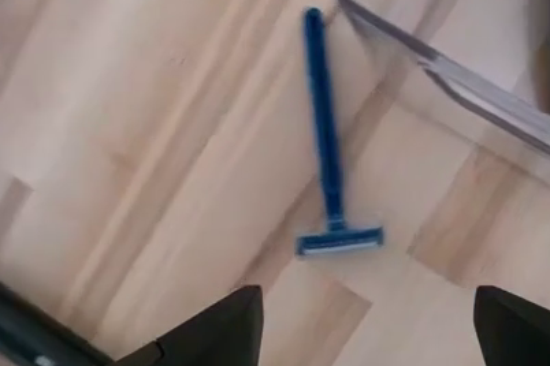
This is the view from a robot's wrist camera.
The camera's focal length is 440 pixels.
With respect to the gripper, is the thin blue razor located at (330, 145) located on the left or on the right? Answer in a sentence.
To bring the tool in line with the thin blue razor located at (330, 145), nudge it left.
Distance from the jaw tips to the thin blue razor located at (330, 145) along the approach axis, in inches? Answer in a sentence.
Depth-wise, along the approach, the thin blue razor located at (330, 145) lies in front of the fingers by 4.5 in.
